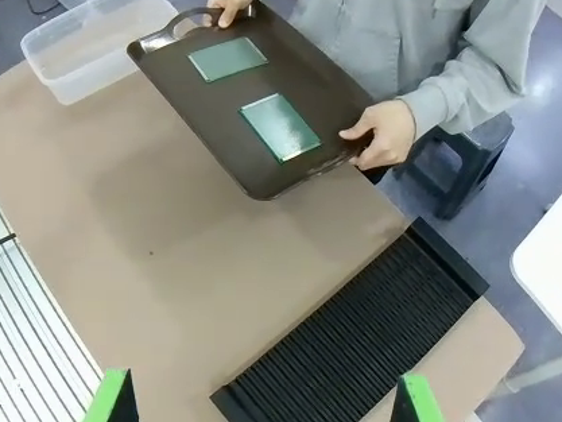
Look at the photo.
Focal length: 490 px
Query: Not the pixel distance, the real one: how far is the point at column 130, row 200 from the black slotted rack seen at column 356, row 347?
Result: approximately 48.0 centimetres
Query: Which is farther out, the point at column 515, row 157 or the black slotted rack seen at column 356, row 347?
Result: the point at column 515, row 157
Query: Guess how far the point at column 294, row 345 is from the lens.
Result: approximately 74.0 centimetres
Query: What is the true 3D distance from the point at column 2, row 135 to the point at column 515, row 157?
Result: approximately 207.4 centimetres
